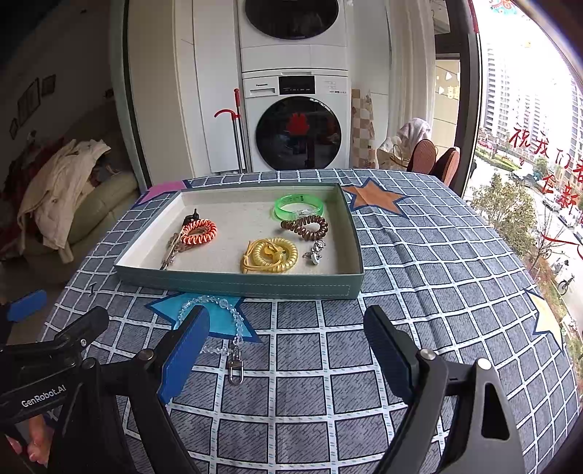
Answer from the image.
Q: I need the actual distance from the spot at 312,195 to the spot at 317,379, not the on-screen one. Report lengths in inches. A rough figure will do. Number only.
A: 11
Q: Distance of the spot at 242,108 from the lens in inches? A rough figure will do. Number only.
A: 41
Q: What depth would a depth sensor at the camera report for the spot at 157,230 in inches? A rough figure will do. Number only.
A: 12
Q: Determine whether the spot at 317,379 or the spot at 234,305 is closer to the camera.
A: spot at 317,379
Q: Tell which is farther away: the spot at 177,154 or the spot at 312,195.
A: spot at 177,154
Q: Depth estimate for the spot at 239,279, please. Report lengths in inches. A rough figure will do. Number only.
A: 8
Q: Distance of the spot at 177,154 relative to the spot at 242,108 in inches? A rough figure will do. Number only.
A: 17
